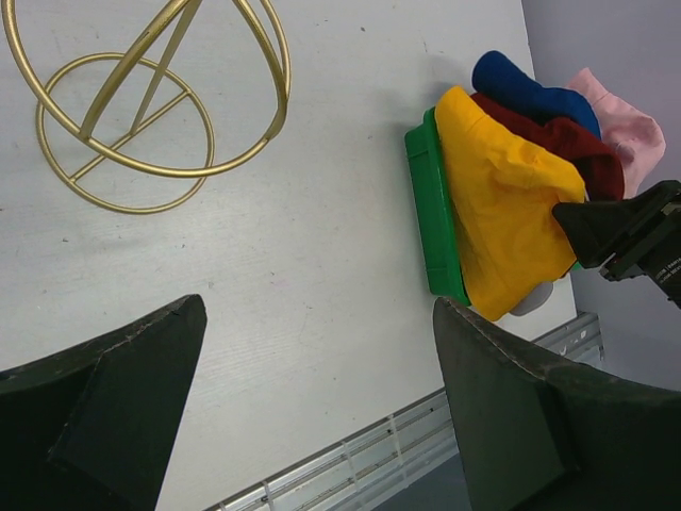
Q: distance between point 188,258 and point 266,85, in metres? Estimated: 0.206 m.
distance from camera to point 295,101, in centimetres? That's 46.9 cm.
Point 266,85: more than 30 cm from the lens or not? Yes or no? yes
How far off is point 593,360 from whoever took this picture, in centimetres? Approximately 78.7 cm.
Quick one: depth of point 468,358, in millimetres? I'd say 110 mm.
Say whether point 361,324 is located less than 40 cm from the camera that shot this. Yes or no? no
